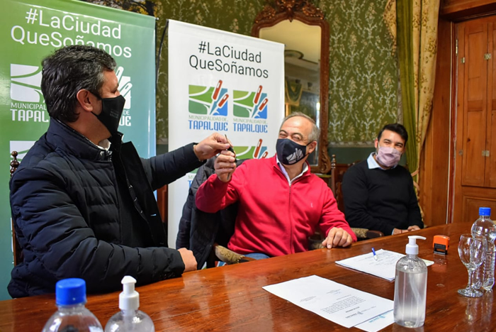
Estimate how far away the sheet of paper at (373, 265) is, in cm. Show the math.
Edges: (335, 261), (394, 279)
Physical span: about 22.9 cm
Span in pixels = sqrt((394 - 335)^2 + (279 - 261)^2) = 62 px
Focal length: about 390 px
Distance = focal length * physical span / span in pixels = 390 * 22.9 / 62 = 144.0 cm
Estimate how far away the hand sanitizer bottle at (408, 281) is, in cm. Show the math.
Edges: (413, 235), (408, 328)
Physical span: about 22.1 cm
Span in pixels = sqrt((413 - 408)^2 + (328 - 235)^2) = 93 px
Distance = focal length * physical span / span in pixels = 390 * 22.1 / 93 = 92.7 cm
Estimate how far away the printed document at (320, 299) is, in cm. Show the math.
Edges: (270, 285), (390, 324)
Physical span: about 35.5 cm
Span in pixels = sqrt((390 - 270)^2 + (324 - 285)^2) = 126 px
Distance = focal length * physical span / span in pixels = 390 * 35.5 / 126 = 109.9 cm
